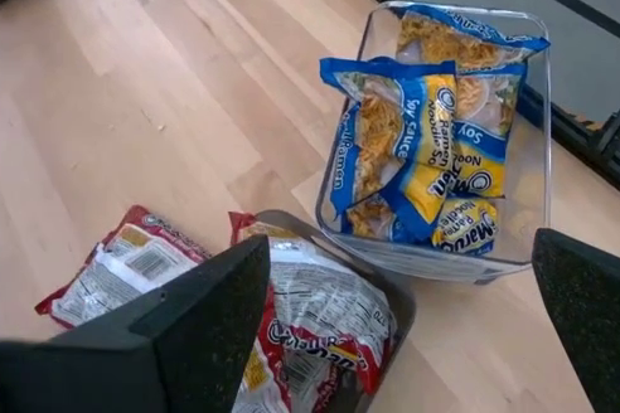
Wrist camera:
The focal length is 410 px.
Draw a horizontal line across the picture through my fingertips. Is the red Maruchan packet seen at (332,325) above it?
No.
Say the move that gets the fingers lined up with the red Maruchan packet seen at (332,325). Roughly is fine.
The move is 3 centimetres left and 11 centimetres down.
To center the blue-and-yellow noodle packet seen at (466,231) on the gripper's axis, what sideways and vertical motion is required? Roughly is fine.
In the gripper's frame, pointing the fingers straight at the blue-and-yellow noodle packet seen at (466,231) calls for a shift of 7 centimetres right and 9 centimetres down.
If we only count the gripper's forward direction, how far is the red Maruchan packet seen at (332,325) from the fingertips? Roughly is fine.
About 11 centimetres.
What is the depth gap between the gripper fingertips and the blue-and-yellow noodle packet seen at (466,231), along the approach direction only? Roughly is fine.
Approx. 19 centimetres.
